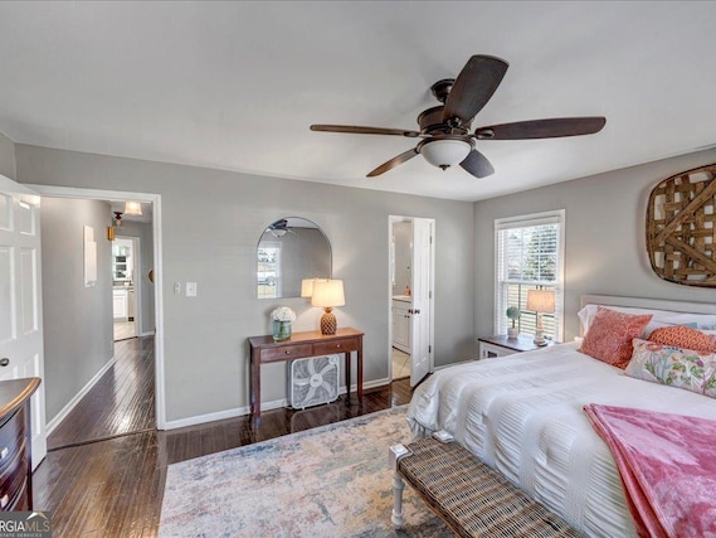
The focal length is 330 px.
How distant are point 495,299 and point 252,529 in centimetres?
353

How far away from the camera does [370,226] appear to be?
3886 mm

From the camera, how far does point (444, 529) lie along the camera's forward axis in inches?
71.2

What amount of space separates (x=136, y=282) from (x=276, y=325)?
4646 millimetres

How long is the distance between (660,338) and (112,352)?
649 cm

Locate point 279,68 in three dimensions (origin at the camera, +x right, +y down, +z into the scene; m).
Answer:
(-0.36, -0.94, 1.57)

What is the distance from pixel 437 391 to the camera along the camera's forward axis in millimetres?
2208

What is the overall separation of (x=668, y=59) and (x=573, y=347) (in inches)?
87.3

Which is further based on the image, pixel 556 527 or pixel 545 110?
pixel 545 110

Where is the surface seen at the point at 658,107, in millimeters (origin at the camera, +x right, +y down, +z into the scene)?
(1758, -940, 1840)

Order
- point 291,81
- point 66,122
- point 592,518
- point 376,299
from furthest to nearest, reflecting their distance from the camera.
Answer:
1. point 376,299
2. point 66,122
3. point 291,81
4. point 592,518

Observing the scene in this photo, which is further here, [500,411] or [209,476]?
[209,476]

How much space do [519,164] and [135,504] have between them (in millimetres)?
3756

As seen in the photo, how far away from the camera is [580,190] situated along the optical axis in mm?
3281

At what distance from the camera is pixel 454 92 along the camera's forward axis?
127 cm

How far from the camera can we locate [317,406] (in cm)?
344

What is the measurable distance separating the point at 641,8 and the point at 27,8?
220 centimetres

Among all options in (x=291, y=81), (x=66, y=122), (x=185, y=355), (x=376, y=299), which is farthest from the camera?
(x=376, y=299)

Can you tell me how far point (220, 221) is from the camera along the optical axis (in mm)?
3210

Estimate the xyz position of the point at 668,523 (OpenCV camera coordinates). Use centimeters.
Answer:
(101, 82, 102)

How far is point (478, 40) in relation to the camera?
1.33 metres

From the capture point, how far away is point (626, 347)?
2374 millimetres
